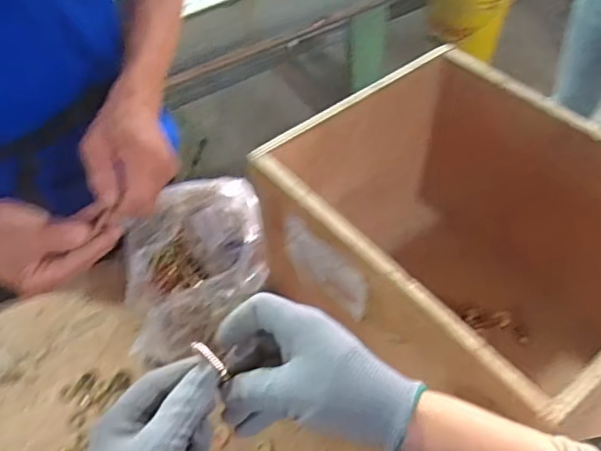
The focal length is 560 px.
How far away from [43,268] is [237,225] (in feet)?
0.786

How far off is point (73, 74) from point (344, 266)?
37.3 centimetres

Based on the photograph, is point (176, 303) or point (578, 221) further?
point (176, 303)

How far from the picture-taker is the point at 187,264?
713mm

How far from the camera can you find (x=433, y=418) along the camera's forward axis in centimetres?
32.1

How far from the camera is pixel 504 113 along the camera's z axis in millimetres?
589

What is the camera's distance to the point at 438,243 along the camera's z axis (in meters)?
0.770

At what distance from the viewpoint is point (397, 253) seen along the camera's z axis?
2.671ft

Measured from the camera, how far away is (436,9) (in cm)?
234.1

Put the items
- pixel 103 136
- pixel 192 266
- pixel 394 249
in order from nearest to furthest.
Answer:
pixel 103 136
pixel 192 266
pixel 394 249

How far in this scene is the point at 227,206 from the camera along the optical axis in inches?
27.95

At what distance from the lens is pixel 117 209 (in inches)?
20.93

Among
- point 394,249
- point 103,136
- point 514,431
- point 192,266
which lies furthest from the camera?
point 394,249

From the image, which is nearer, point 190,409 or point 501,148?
point 190,409

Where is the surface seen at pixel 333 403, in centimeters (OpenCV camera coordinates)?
(1.9, 10.4, 32.7)

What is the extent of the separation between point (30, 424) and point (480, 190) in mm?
582

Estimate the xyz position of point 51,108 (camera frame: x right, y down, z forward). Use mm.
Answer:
(-274, -129, 607)

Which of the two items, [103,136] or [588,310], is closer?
[103,136]

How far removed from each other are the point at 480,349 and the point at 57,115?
1.671 ft

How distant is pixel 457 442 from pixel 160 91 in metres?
0.466

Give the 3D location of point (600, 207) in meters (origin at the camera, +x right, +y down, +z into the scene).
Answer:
(0.289, -0.017, 0.541)

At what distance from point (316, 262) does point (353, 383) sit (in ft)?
0.606

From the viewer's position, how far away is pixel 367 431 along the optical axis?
1.053 feet
